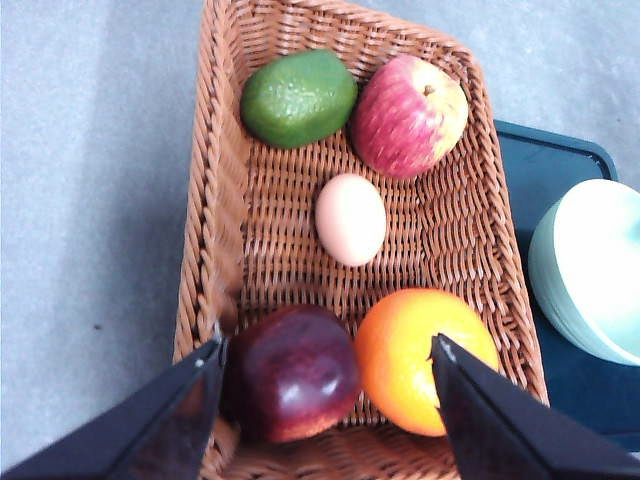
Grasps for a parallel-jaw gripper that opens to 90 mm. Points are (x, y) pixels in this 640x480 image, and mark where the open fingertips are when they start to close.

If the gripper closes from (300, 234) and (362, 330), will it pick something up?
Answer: No

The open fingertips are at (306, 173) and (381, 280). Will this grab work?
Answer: Yes

